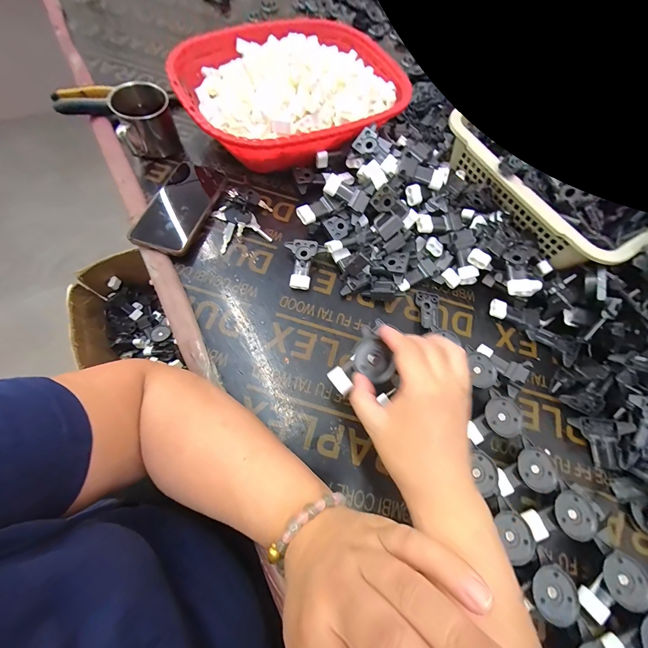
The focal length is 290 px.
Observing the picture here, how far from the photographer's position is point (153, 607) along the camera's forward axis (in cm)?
19.8

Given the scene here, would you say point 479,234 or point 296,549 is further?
point 479,234

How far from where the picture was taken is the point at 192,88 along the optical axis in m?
0.440

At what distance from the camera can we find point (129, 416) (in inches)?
9.98

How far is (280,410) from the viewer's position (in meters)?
0.335

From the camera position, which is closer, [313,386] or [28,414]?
[28,414]

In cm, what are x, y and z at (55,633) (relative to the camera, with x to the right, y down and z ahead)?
(-14.0, 16.2, 15.0)

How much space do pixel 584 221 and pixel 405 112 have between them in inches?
15.25

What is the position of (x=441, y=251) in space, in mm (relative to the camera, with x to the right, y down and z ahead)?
(166, -102, 404)

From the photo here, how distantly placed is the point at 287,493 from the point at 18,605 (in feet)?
0.488

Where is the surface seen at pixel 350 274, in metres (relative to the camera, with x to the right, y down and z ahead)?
(0.035, -0.066, 0.382)

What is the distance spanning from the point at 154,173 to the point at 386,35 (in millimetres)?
664

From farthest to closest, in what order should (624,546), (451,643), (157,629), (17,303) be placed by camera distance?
(17,303) > (624,546) > (157,629) > (451,643)

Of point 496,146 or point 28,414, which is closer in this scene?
point 28,414

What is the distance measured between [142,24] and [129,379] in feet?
2.492

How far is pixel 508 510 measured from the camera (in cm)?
29.9

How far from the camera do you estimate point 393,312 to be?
40.1cm

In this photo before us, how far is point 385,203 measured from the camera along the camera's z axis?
39.6 cm

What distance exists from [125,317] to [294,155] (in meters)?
0.502

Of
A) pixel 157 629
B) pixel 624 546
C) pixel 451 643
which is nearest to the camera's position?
pixel 451 643

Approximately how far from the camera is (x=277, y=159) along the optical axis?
441mm

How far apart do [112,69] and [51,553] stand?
0.757 metres

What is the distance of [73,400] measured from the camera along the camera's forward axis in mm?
226
